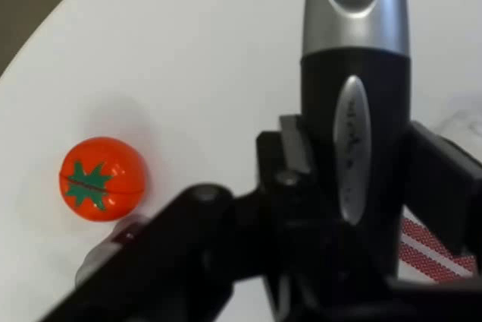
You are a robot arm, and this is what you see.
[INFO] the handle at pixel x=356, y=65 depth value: 14.8 centimeters
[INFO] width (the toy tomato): 5.8 centimeters
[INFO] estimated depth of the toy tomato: 37.9 centimeters
